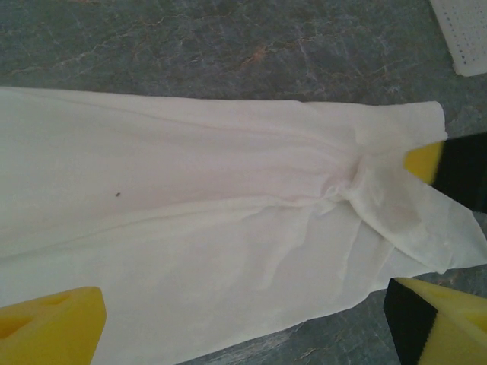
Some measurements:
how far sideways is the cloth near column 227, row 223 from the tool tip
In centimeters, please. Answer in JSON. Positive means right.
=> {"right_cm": -1.4}
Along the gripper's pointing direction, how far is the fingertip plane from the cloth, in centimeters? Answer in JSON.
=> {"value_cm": 13.8}
